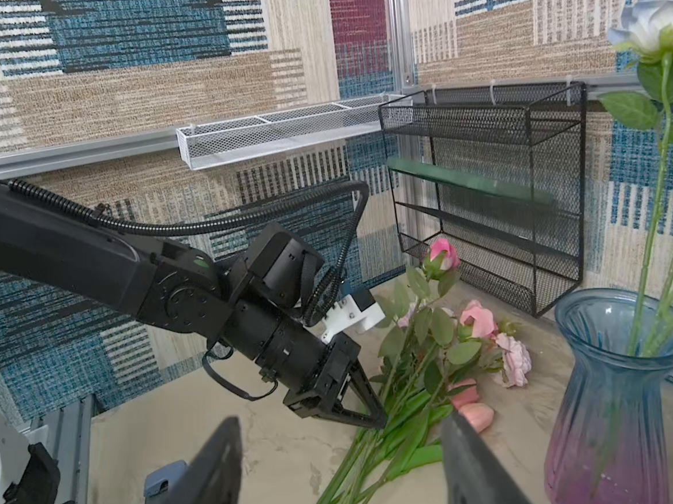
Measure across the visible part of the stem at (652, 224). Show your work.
Physical size ≈ 25.1 cm
Edge pixels: (638, 346), (672, 56)
Size in pixels = sqrt((672 - 638)^2 + (346 - 56)^2) = 292 px
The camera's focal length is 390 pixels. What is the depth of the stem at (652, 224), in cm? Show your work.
Depth = focal length * physical size / size in pixels = 390 * 25.1 / 292 = 33.5 cm
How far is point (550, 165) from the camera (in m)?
0.630
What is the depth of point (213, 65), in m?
0.685
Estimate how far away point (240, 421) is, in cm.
59.4
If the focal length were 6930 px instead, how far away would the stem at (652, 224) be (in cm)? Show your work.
Depth = focal length * physical size / size in pixels = 6930 * 25.1 / 292 = 595.7 cm
